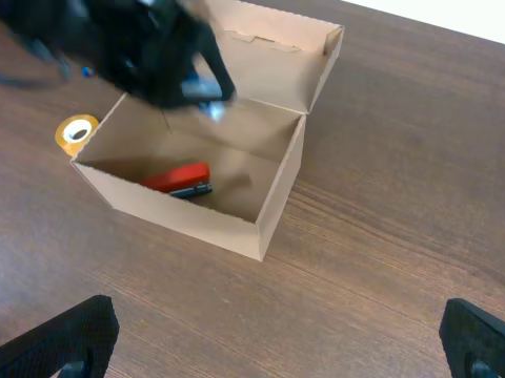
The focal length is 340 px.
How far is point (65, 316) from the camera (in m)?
0.077
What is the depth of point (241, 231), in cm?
31.4
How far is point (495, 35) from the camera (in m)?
0.566
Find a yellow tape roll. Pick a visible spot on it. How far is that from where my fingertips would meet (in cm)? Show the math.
Where the fingertips would meet: at (279, 312), depth ≈ 9.5 cm
Yellow tape roll: at (76, 130), depth ≈ 44.2 cm
Forward = object depth − fingertip depth = 44.2 − 9.5 = 34.7 cm
Right of the fingertips ≈ -26.5 cm
Down from the fingertips ≈ -10.9 cm
Total distance = √(forward² + right² + down²) = √(34.7² + (-26.5)² + (-10.9)²) = 45.0 cm
